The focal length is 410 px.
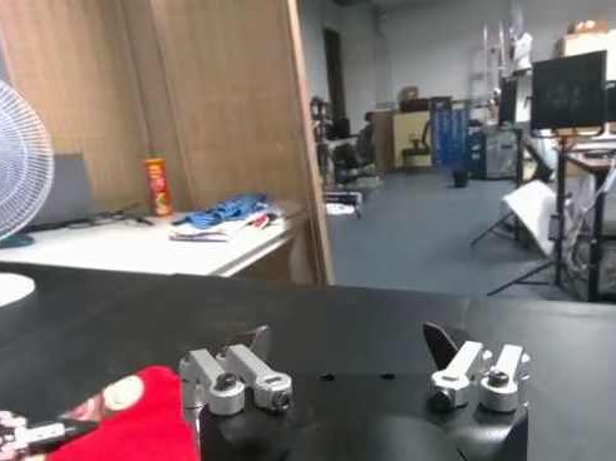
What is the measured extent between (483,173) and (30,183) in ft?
20.054

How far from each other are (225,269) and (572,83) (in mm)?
1792

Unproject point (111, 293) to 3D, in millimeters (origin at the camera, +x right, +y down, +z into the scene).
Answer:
(-368, 119, 788)

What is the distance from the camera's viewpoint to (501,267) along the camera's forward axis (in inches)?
108.23

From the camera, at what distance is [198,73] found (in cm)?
156.0

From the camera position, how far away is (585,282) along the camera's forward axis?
2.241 metres

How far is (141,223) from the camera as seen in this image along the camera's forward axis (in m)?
1.450

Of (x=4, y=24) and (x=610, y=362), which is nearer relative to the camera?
(x=610, y=362)

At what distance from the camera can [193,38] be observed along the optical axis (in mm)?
1530

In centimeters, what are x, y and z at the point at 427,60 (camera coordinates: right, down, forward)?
(201.9, -286.7, 689.5)

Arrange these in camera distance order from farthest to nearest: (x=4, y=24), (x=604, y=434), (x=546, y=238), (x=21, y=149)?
1. (x=546, y=238)
2. (x=4, y=24)
3. (x=21, y=149)
4. (x=604, y=434)

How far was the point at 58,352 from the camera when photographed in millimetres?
582

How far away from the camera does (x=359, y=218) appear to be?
452.9 cm

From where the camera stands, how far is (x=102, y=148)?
5.448ft

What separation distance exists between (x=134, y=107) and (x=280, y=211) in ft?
2.970

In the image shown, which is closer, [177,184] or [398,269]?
[177,184]

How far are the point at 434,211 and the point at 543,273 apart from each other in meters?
2.083
